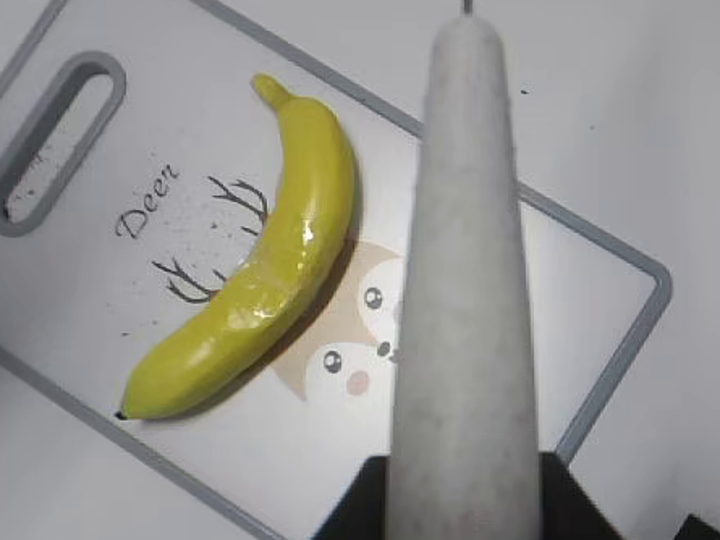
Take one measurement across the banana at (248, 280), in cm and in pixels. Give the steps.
Physical span ≈ 15.8 cm
Opposite edges: (197, 405), (322, 103)
Span in pixels = sqrt((322 - 197)^2 + (405 - 103)^2) = 327 px
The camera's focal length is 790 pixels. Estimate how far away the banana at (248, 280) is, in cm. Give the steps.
Distance from the camera = focal length * physical span / span in pixels = 790 * 15.8 / 327 = 38.2 cm
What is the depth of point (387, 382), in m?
0.397
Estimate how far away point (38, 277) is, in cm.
42.1
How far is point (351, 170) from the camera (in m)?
0.389
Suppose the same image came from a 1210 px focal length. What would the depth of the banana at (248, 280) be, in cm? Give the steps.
Distance from the camera = focal length * physical span / span in pixels = 1210 * 15.8 / 327 = 58.5 cm
